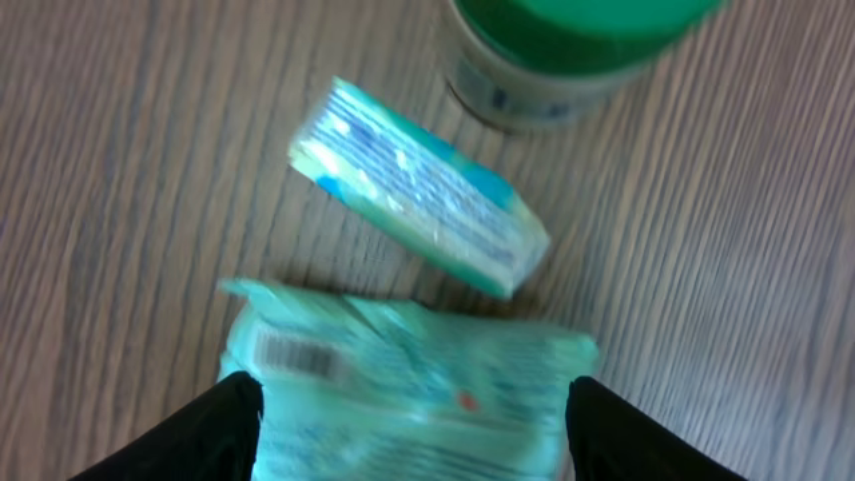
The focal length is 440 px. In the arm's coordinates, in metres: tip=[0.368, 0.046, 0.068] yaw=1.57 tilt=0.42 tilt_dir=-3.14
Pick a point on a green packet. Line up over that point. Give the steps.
Green packet: at (417, 393)
Spot straight below the gripper: (424, 337)
Offset right in the picture ≈ -0.002 m
Offset up in the picture ≈ -0.018 m
Picture right, in the arm's axes = (cos(yaw), sin(yaw)) = (cos(1.57), sin(1.57)) = (0.001, 1.000)
Picture up, in the arm's axes = (-sin(yaw), cos(yaw)) = (-1.000, 0.001)
Move = offset right · picture right + offset up · picture up = -0.002 · (0.001, 1.000) + (-0.018) · (-1.000, 0.001) = (0.018, -0.002) m
Target = tip + move = (0.368, 0.046) + (0.018, -0.002) = (0.386, 0.044) m
Distance to move = √(0.018² + (-0.002)²) = 0.018 m
Lined up before the move (within 0.02 m)? 0.018 < 0.02, so yes
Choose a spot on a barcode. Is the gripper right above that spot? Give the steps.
Barcode: at (301, 356)
Spot straight below the gripper: (424, 337)
Offset right in the picture ≈ -0.042 m
Offset up in the picture ≈ -0.006 m
Picture right, in the arm's axes = (cos(yaw), sin(yaw)) = (cos(1.57), sin(1.57)) = (0.001, 1.000)
Picture up, in the arm's axes = (-sin(yaw), cos(yaw)) = (-1.000, 0.001)
Move = offset right · picture right + offset up · picture up = -0.042 · (0.001, 1.000) + (-0.006) · (-1.000, 0.001) = (0.006, -0.042) m
Target = tip + move = (0.368, 0.046) + (0.006, -0.042) = (0.374, 0.004) m
Distance to move = √(0.006² + (-0.042)²) = 0.042 m
Lined up (within 0.02 m)? 0.042 ≥ 0.02, so no
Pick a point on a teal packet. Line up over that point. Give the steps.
Teal packet: at (449, 209)
Spot straight below the gripper: (424, 337)
Offset right in the picture ≈ 0.007 m
Offset up in the picture ≈ 0.043 m
Picture right, in the arm's axes = (cos(yaw), sin(yaw)) = (cos(1.57), sin(1.57)) = (0.001, 1.000)
Picture up, in the arm's axes = (-sin(yaw), cos(yaw)) = (-1.000, 0.001)
Move = offset right · picture right + offset up · picture up = 0.007 · (0.001, 1.000) + 0.043 · (-1.000, 0.001) = (-0.043, 0.007) m
Target = tip + move = (0.368, 0.046) + (-0.043, 0.007) = (0.325, 0.053) m
Distance to move = √((-0.043)² + 0.007²) = 0.044 m
Lined up before the move (within 0.02 m)? 0.044 ≥ 0.02, so no
